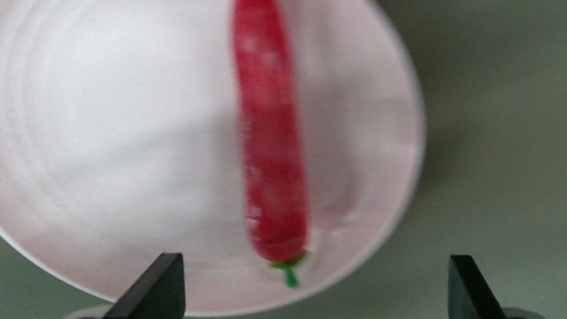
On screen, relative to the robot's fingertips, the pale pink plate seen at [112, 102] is higher.
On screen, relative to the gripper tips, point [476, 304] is lower.
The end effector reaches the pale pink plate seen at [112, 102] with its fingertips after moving 97 millimeters to the left, 55 millimeters up and 44 millimeters forward.
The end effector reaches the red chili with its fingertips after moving 20 millimeters to the left, 58 millimeters up and 20 millimeters forward.
